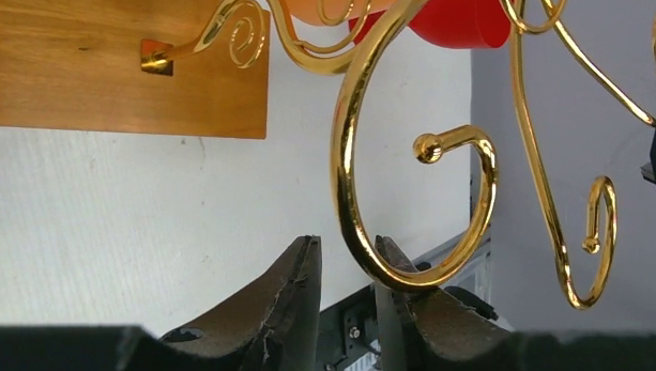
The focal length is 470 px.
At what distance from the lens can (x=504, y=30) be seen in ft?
1.544

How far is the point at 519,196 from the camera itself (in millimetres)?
807

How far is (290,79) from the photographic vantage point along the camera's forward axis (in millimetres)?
493

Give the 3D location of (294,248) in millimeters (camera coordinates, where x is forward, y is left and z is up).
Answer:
(127, 9, -17)

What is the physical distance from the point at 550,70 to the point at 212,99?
1.819ft

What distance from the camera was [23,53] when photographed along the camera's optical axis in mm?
314

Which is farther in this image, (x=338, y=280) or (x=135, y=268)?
(x=338, y=280)

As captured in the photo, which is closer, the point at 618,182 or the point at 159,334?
the point at 159,334

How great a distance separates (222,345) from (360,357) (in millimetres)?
614

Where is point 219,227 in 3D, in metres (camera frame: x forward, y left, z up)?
(0.457, 0.104, -0.041)

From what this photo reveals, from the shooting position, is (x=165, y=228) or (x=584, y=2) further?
(x=584, y=2)

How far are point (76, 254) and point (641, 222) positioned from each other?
2.430 feet

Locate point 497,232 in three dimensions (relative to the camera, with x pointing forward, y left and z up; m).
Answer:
(0.864, -0.321, -0.089)

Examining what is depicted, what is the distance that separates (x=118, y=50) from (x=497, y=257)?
0.752m

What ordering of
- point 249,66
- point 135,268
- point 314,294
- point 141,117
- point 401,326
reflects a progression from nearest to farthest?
point 401,326 < point 314,294 < point 141,117 < point 135,268 < point 249,66

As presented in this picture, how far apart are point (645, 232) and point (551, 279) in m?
0.185

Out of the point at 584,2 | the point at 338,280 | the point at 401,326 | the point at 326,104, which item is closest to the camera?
the point at 401,326

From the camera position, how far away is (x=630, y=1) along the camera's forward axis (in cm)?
61.4

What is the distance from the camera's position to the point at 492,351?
3.3 centimetres

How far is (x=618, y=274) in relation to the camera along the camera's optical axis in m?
0.724

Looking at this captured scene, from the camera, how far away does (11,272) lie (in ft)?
1.120

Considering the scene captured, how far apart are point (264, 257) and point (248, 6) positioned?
0.250 meters

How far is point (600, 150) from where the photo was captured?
0.692 metres
